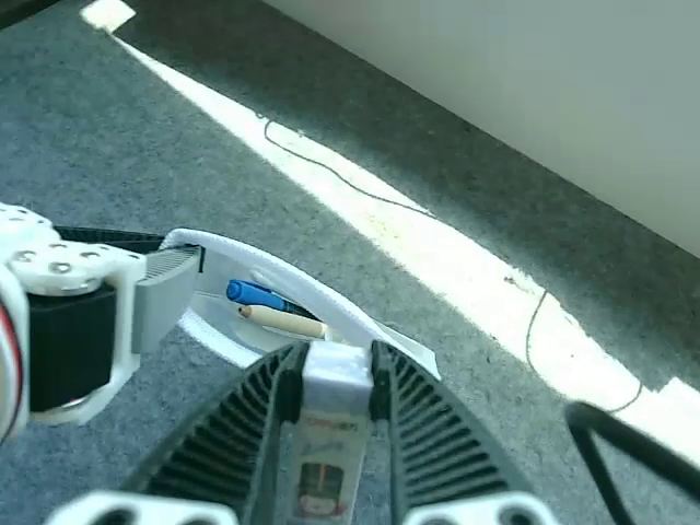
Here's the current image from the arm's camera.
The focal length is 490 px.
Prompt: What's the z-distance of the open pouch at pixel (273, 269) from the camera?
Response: 19.3 centimeters

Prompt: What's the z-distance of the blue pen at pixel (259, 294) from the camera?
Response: 26.2 centimeters

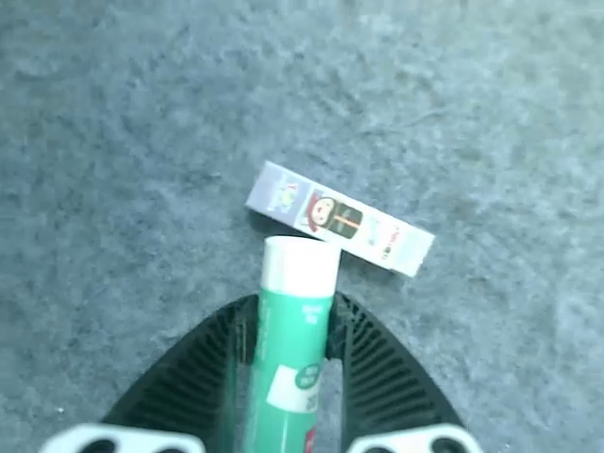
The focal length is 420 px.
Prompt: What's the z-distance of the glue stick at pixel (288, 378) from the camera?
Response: 11.0 centimeters

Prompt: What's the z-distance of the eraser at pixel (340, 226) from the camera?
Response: 13.6 centimeters

